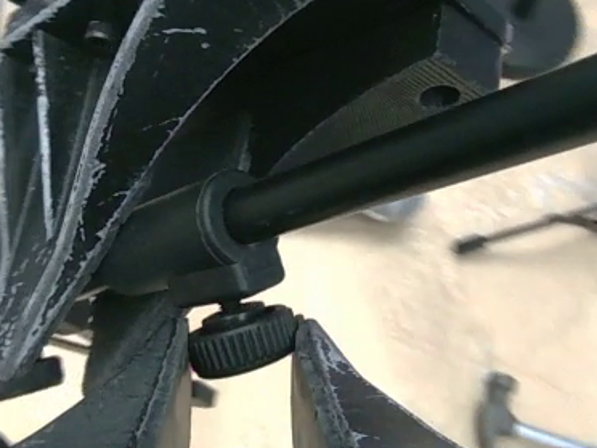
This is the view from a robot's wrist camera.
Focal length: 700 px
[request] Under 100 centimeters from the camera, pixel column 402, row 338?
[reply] yes
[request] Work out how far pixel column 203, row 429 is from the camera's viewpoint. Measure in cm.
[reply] ~8.4 centimeters
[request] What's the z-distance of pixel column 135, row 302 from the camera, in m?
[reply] ~0.154 meters
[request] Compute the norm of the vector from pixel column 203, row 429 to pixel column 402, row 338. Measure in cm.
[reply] ~41.5 centimeters
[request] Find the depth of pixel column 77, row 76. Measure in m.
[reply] ~0.151 meters
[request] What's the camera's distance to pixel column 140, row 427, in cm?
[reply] ~8.3 centimeters
